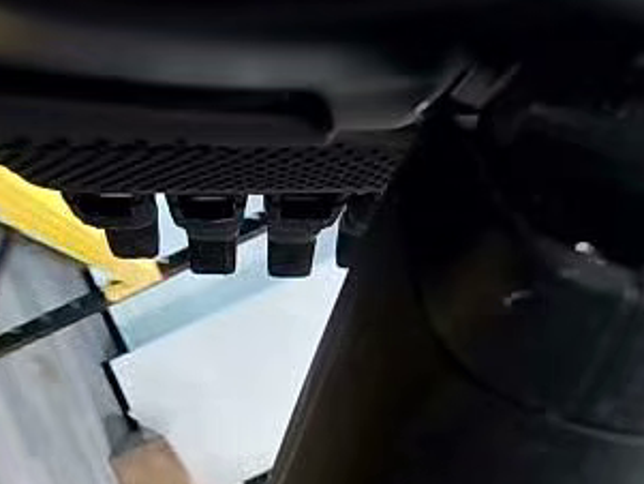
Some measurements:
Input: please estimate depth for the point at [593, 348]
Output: 6.1 cm
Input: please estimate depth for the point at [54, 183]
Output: 8.8 cm
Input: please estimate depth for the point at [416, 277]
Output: 6.6 cm
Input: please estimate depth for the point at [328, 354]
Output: 7.7 cm
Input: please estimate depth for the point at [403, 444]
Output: 6.8 cm
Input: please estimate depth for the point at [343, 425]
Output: 7.2 cm
